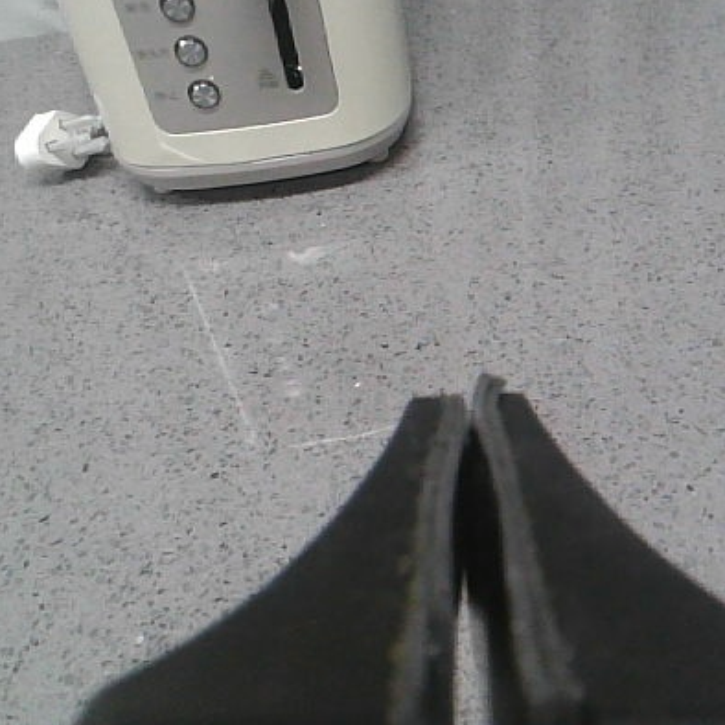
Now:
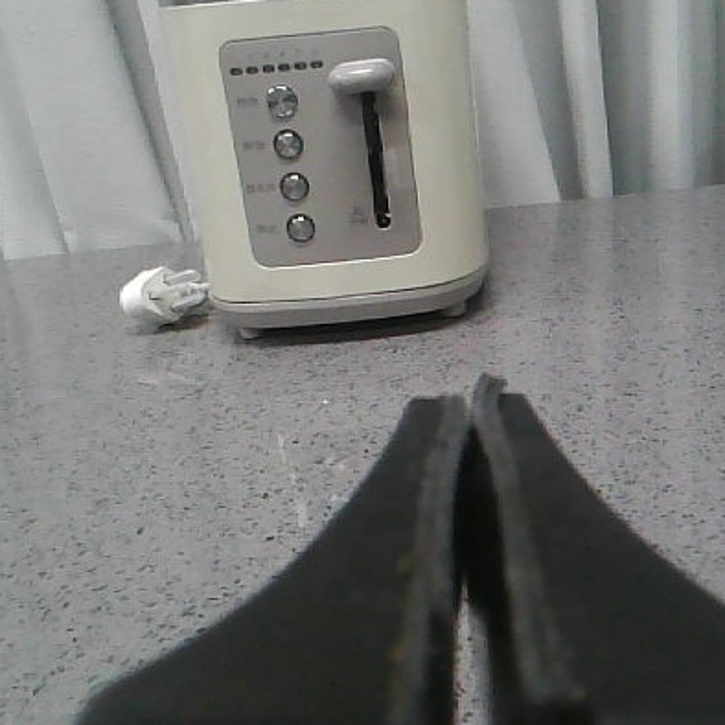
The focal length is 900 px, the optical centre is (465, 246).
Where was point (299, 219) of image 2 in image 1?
[200, 86]
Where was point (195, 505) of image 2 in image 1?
[136, 431]
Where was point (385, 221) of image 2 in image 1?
[297, 82]
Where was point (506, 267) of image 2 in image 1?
[429, 83]
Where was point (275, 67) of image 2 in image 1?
out of view
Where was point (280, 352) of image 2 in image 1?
[199, 213]
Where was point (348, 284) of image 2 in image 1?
[263, 147]
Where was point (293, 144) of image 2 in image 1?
[183, 5]
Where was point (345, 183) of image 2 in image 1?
[247, 45]
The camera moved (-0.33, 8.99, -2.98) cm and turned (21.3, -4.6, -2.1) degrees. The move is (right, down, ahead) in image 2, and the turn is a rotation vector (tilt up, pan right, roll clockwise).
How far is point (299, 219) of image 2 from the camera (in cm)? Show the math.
Same point in image 1: (200, 86)
Lens distortion: small
Without the rotation = (200, 86) rotated by (-21.3, 4.6, 2.1) degrees = (277, 416)
Shift in y = 416 - 219 = 197 px
Pixels from centre = 416 - 246 = 170 px
Depth = (focal length * move down - pixels from centre * move ahead) / shift = (900 * 8.99 - 170 * (-2.98)) / 197 = (8091 - (-506.6)) / 197 = 8597.6 / 197 = 43.6 cm
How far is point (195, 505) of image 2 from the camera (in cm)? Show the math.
Same point in image 1: (136, 431)
Lens distortion: small
Without the rotation = (136, 431) rotated by (-21.3, 4.6, 2.1) degrees = (157, 803)
Shift in y = 803 - 505 = 298 px
Pixels from centre = 803 - 246 = 557 px
Depth = (focal length * move down - pixels from centre * move ahead) / shift = (900 * 8.99 - 557 * (-2.98)) / 298 = (8091 - (-1659.86)) / 298 = 9750.86 / 298 = 32.7 cm
